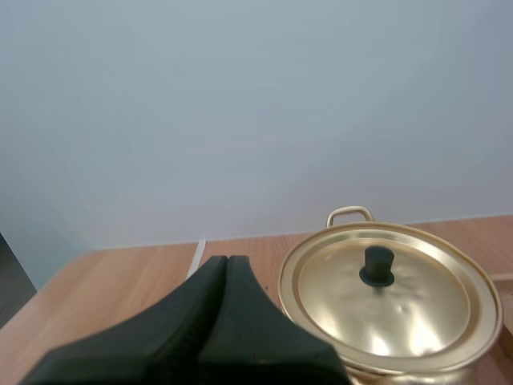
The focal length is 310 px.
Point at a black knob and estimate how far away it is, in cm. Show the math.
Pixel: (377, 266)
Endpoints: (376, 245), (376, 286)
Size in pixels = 286 − 245 = 41 px
True size ≈ 3.3 cm
Depth = focal length × true size / size in pixels = 310 × 3.3 / 41 = 25.0 cm
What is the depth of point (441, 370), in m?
0.19
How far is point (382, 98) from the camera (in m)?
0.40
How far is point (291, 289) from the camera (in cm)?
26.6
